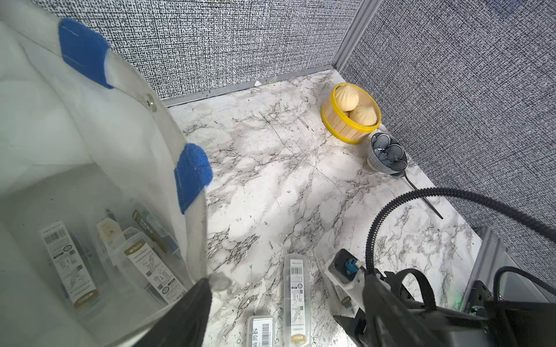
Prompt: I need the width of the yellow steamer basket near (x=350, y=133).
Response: 141 mm.

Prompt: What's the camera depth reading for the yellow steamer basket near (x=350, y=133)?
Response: 524 mm.

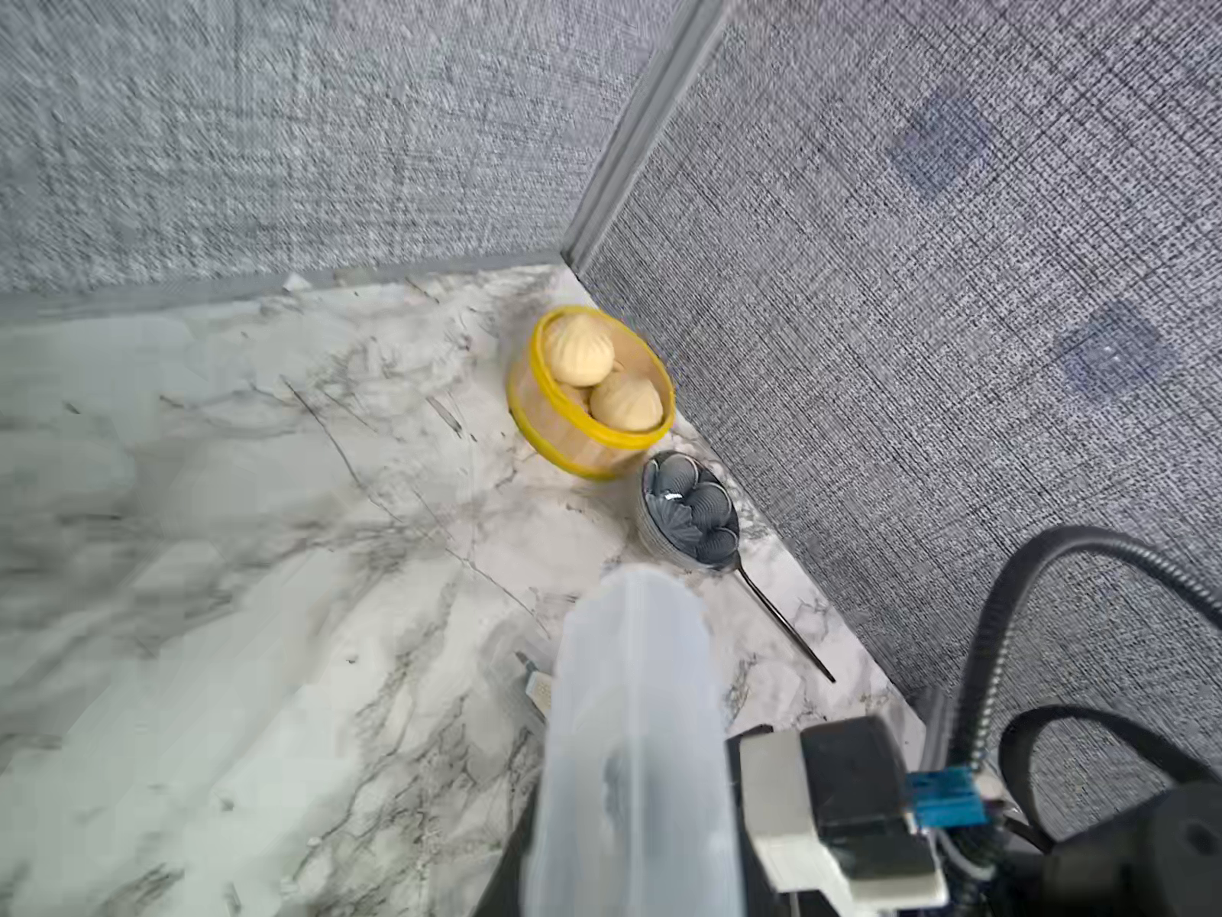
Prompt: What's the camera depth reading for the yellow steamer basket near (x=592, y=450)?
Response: 477 mm.

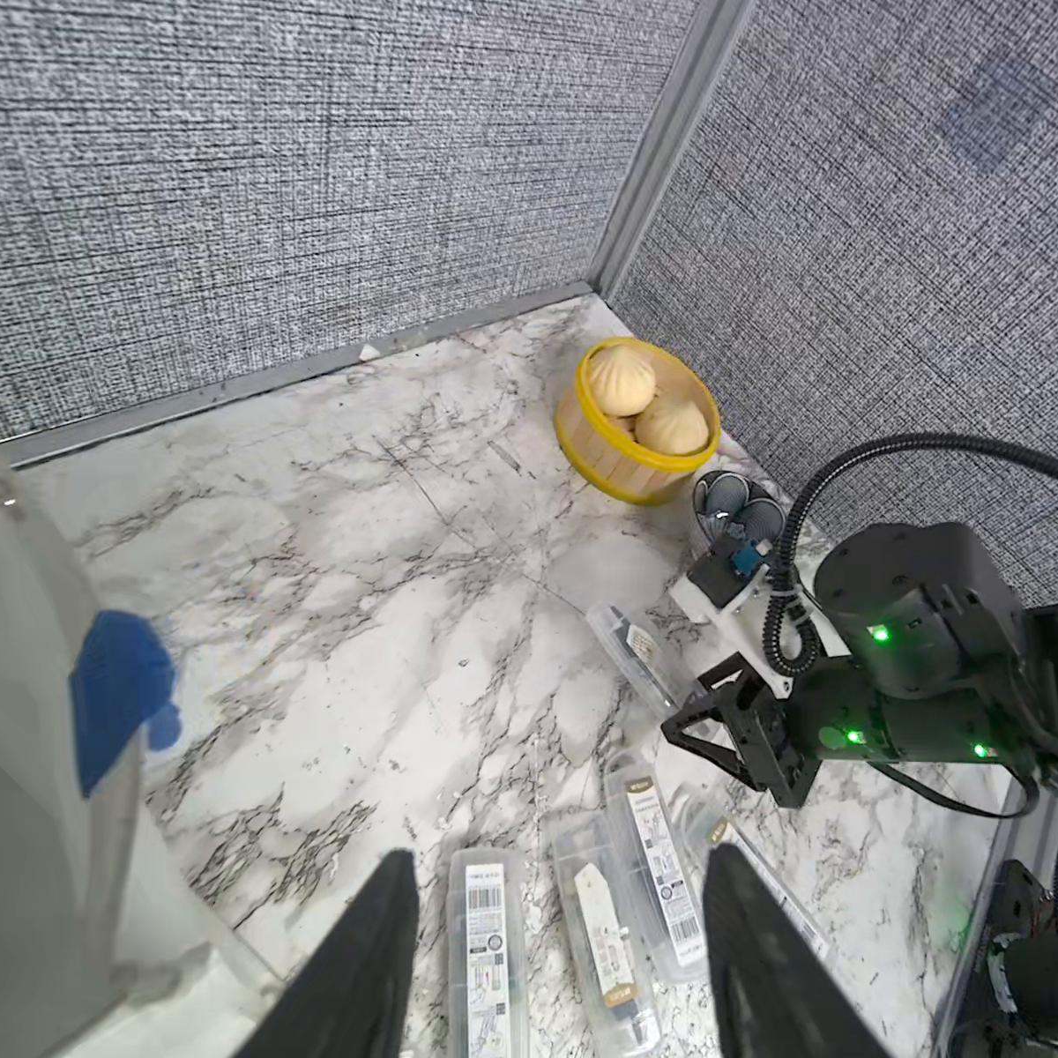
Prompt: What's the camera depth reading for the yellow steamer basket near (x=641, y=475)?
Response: 573 mm.

